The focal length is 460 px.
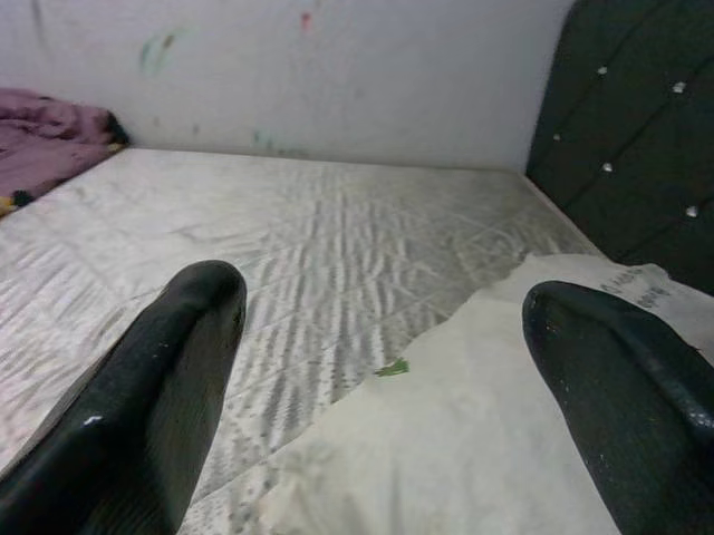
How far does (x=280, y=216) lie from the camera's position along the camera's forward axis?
1036 mm

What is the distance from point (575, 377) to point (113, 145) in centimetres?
149.1

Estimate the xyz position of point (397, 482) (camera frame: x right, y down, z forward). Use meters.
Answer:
(0.030, 0.172, 0.360)

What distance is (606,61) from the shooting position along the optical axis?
3.300ft

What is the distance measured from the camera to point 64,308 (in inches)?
27.67

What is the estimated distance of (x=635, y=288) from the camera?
562 mm

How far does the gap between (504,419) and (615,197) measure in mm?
760

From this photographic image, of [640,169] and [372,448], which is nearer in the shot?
[372,448]

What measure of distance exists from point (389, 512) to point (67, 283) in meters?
0.68

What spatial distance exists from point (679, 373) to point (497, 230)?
1.04 meters

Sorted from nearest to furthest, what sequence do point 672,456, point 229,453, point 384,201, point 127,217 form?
point 672,456 < point 229,453 < point 127,217 < point 384,201

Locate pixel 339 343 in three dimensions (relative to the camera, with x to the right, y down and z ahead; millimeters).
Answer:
(-30, 116, 675)

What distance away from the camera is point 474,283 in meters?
0.85

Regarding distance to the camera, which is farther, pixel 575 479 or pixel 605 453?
pixel 575 479

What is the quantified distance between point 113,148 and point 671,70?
1368 mm

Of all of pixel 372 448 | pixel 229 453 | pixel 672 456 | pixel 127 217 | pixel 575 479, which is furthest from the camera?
pixel 127 217

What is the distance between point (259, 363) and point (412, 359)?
250mm

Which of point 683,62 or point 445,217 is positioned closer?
point 683,62

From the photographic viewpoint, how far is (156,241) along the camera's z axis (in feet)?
2.95

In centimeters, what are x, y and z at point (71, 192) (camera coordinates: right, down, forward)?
(-68.6, -17.7, 107.5)

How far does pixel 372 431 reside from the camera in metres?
0.40

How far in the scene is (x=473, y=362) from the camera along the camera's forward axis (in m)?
0.44

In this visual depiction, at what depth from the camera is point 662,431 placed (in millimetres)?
63
